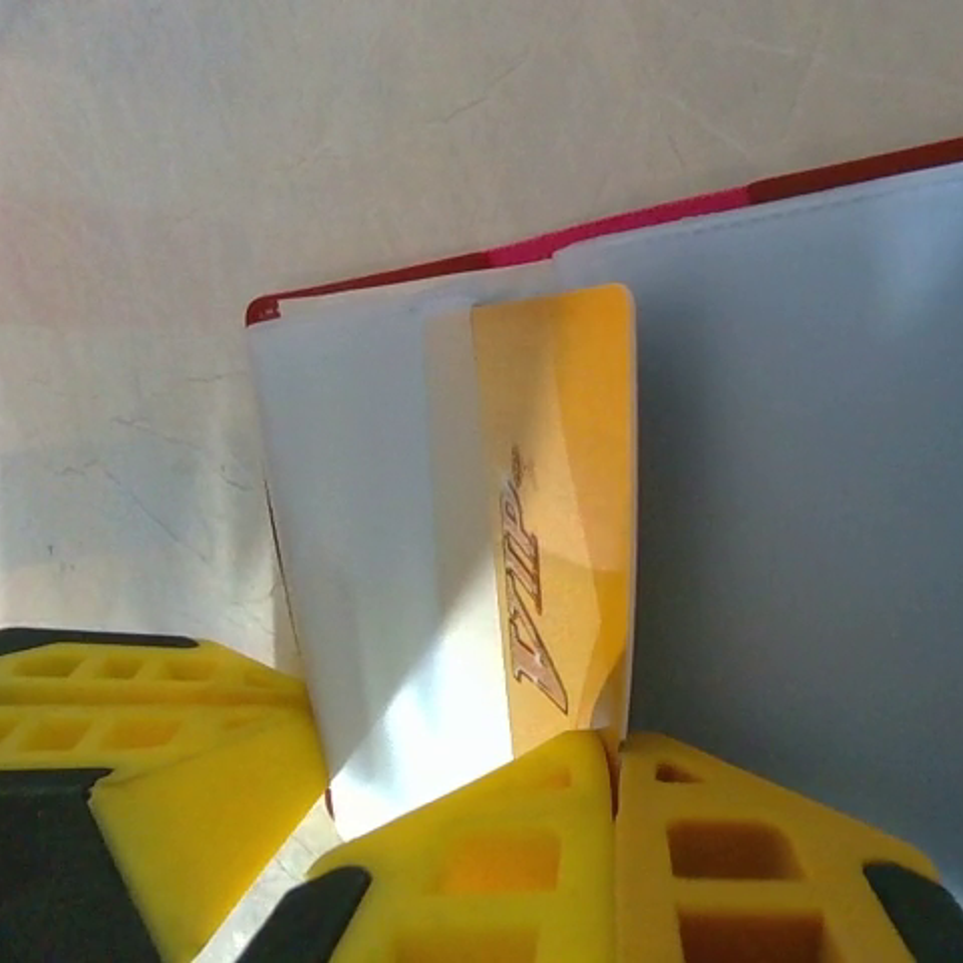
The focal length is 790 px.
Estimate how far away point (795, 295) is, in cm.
8.0
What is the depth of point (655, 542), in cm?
9.6
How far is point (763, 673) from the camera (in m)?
0.089
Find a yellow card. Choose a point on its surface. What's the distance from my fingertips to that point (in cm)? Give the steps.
Where the fingertips would meet: pixel (613, 781), depth ~ 9.3 cm
Yellow card: pixel (554, 356), depth ~ 9.3 cm
Ahead = object depth - fingertip depth = 9.3 - 9.3 = 0.0 cm
Right of the fingertips ~ -0.7 cm
Down from the fingertips ~ -5.0 cm
Straight-line distance = sqrt(ahead**2 + right**2 + down**2) = sqrt(0.0**2 + (-0.7)**2 + (-5.0)**2) = 5.0 cm
